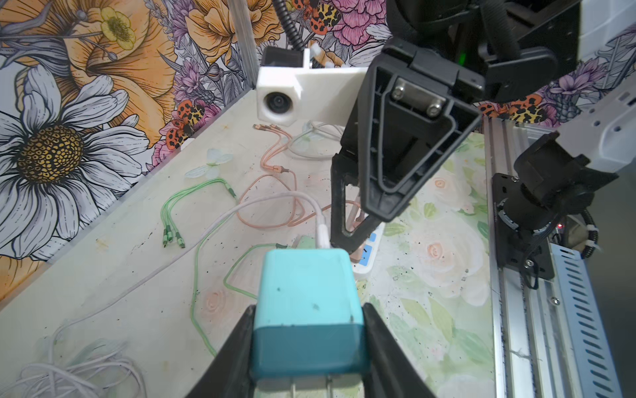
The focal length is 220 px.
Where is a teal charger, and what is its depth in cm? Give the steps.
Location: (308, 336)
Endpoints: (254, 321), (363, 316)
Span in the image = sqrt((363 - 254)**2 + (321 - 316)**2) = 109 px
Physical span ~ 3.9 cm
Depth = focal length * physical span / span in the image = 220 * 3.9 / 109 = 7.9 cm
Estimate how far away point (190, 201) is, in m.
0.481
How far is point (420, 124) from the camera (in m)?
0.129
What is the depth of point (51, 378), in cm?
30.3
